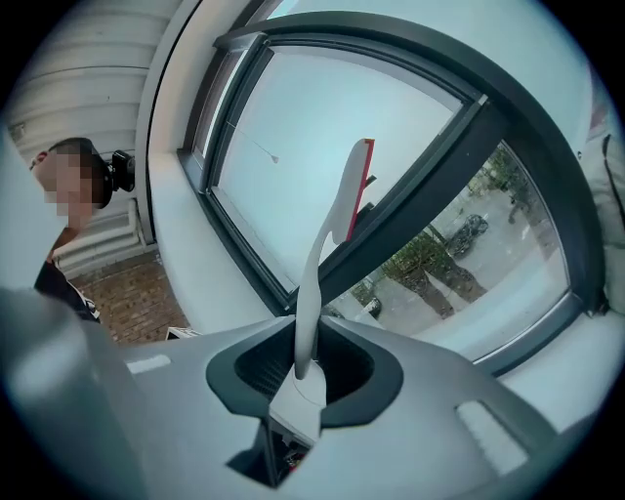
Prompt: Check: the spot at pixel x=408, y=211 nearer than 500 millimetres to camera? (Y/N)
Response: Y

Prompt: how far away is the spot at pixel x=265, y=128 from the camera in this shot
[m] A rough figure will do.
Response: around 0.49 metres

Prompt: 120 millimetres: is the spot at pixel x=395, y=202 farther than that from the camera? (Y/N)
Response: Y

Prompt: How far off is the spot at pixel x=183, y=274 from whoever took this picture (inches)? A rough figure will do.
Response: around 17 inches

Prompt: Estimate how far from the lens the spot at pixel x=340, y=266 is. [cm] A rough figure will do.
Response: around 39 centimetres

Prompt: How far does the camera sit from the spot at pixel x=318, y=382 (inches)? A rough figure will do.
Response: around 17 inches

